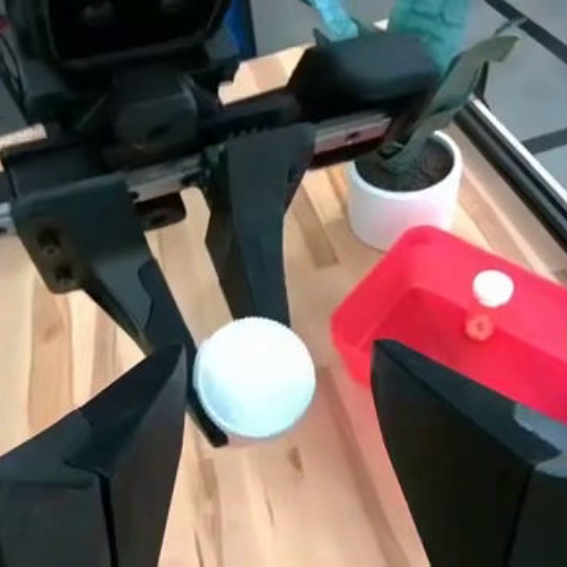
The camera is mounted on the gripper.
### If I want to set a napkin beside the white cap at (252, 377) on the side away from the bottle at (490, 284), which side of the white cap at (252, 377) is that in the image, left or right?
Left.

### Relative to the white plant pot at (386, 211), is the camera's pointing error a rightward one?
No.

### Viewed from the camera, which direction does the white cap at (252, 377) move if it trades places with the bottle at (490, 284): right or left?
Right.

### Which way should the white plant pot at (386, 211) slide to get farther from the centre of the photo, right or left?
Right.

